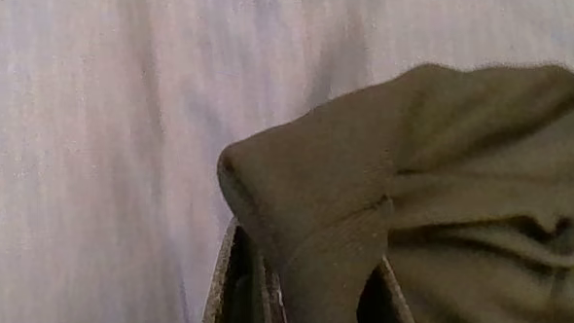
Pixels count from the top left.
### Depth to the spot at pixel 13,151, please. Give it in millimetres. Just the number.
186

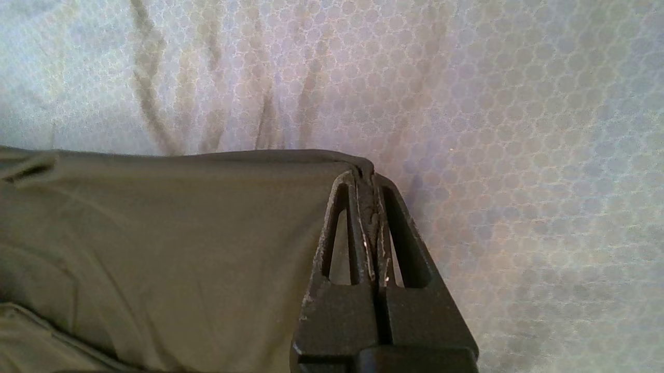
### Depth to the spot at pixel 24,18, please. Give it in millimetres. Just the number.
257

